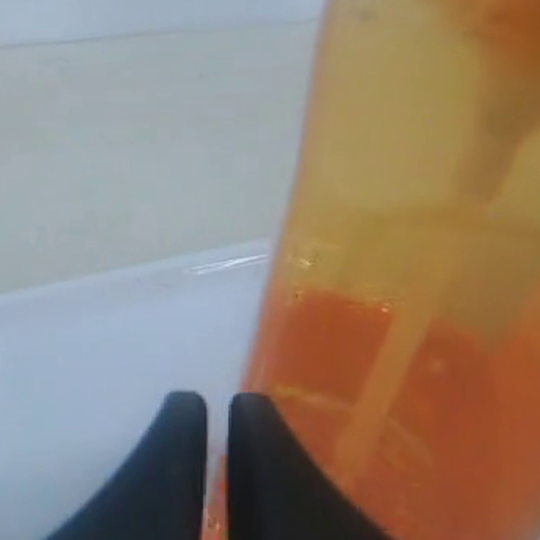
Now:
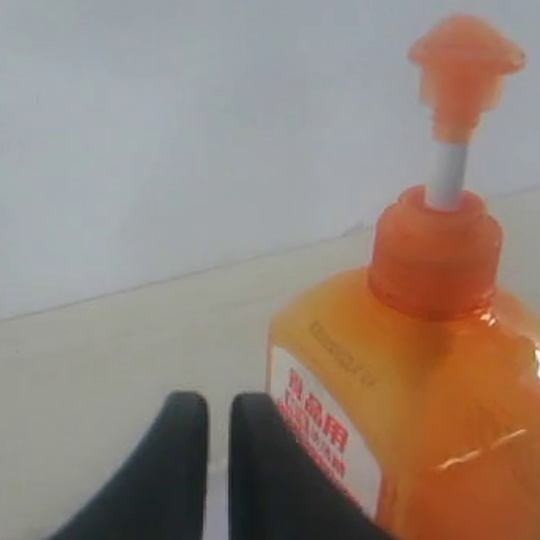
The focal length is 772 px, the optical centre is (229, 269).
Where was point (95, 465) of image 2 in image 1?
[13, 238]
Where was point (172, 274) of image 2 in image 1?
[134, 22]
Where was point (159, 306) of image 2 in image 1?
[114, 59]
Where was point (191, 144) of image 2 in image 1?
out of view
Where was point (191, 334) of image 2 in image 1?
[151, 98]
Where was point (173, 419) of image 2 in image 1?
on the gripper
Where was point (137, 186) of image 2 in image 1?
out of view
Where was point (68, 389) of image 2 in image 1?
out of view
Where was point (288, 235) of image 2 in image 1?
out of view
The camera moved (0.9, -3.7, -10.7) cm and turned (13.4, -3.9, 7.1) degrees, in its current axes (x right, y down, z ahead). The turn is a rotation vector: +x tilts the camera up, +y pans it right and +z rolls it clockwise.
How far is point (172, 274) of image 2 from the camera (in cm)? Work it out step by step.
In image 1: (134, 22)
Lens distortion: small
With the camera's turn undone = (134, 22) rotated by (-13.4, 3.9, -7.1) degrees = (173, 221)
Disparity in y = 221 − 274 = -53 px
Pixels from centre = 221 − 269 = -48 px
Depth = (focal length × move down − pixels from centre × move ahead) / disparity = (772 × (-3.7) − (-48) × (-10.7)) / (-53) = (-2856.4 − 513.6) / (-53) = -3370 / (-53) = 63.6 cm
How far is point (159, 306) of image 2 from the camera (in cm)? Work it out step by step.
In image 1: (114, 59)
Lens distortion: small
With the camera's turn undone = (114, 59) rotated by (-13.4, 3.9, -7.1) degrees = (157, 257)
Disparity in y = 257 − 306 = -49 px
Pixels from centre = 257 − 269 = -12 px
Depth = (focal length × move down − pixels from centre × move ahead) / disparity = (772 × (-3.7) − (-12) × (-10.7)) / (-49) = (-2856.4 − 128.4) / (-49) = -2984.8 / (-49) = 60.9 cm
